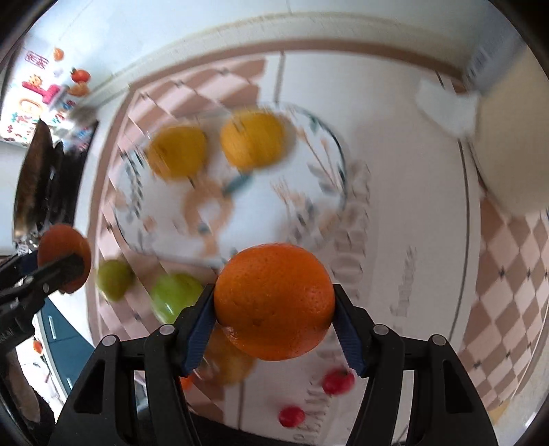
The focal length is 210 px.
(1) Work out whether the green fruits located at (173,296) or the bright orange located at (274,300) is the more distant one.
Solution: the green fruits
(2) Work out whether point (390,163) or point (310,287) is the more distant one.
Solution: point (390,163)
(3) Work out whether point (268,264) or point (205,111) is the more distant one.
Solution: point (205,111)
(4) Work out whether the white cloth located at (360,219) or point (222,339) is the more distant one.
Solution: the white cloth located at (360,219)
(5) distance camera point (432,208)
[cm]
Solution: 16.3 centimetres
